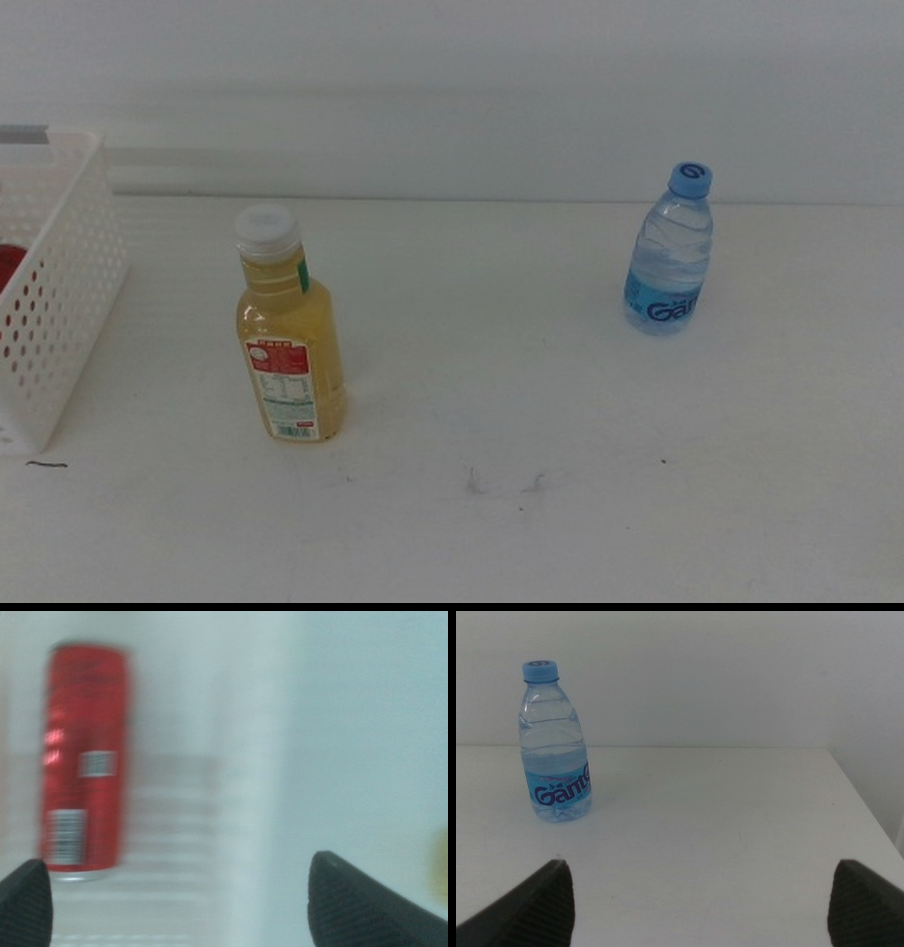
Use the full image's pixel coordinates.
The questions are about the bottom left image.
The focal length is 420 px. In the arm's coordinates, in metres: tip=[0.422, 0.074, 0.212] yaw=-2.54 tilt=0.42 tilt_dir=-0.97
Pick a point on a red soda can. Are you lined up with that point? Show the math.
Red soda can: pixel (83, 758)
Spot straight below the gripper: (175, 829)
Offset right in the image ≈ -0.053 m
Offset up in the image ≈ 0.048 m
Image right, in the arm's axes = (cos(yaw), sin(yaw)) = (cos(-2.54), sin(-2.54)) = (-0.824, -0.566)
Image up, in the arm's axes = (-sin(yaw), cos(yaw)) = (0.566, -0.824)
Move = offset right × image right + offset up × image up = -0.053 × (-0.824, -0.566) + 0.048 × (0.566, -0.824) = (0.071, -0.010) m
New position = tip + move = (0.422, 0.074) + (0.071, -0.010) = (0.493, 0.064) m
Distance to move = √(0.071² + (-0.010)²) = 0.072 m
Lined up (within 0.02 m)? 0.072 ≥ 0.02, so no
